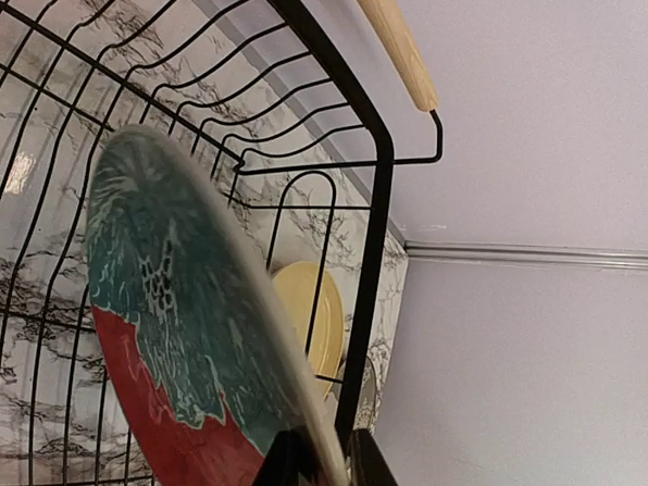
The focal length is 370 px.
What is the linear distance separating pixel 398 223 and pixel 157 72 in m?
0.576

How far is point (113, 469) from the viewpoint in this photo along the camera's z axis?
223mm

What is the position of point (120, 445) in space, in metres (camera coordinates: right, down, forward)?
(-0.164, 0.161, 0.232)

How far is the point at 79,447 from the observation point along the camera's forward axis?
202 mm

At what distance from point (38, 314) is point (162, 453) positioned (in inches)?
5.06

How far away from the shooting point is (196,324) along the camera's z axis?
4.55 inches

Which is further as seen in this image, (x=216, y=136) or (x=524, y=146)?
(x=524, y=146)

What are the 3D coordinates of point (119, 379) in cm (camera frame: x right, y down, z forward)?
(-11.4, 7.6, 17.3)

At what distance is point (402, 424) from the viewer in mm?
704

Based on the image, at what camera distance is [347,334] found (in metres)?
0.559

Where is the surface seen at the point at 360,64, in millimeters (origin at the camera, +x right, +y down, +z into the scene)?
(41, -199, 376)

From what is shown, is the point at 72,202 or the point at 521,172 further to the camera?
the point at 521,172

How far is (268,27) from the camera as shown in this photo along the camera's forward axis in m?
0.339

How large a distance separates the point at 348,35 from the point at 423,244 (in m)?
0.564

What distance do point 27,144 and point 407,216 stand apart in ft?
2.113

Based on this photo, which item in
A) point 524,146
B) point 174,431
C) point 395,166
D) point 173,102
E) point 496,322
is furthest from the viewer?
point 496,322

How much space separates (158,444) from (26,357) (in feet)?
0.388

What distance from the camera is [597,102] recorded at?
32.0 centimetres

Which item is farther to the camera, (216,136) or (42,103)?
(216,136)

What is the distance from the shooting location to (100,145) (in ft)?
0.744

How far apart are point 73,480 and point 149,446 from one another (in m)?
0.125

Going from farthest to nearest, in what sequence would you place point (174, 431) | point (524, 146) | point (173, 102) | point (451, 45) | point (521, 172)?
point (521, 172), point (524, 146), point (451, 45), point (173, 102), point (174, 431)

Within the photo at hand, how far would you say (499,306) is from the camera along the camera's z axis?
71.2 cm
